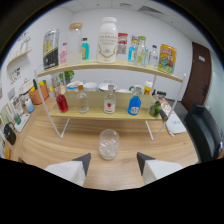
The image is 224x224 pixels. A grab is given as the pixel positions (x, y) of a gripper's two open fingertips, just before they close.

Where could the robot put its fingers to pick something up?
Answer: [[96, 140], [121, 142]]

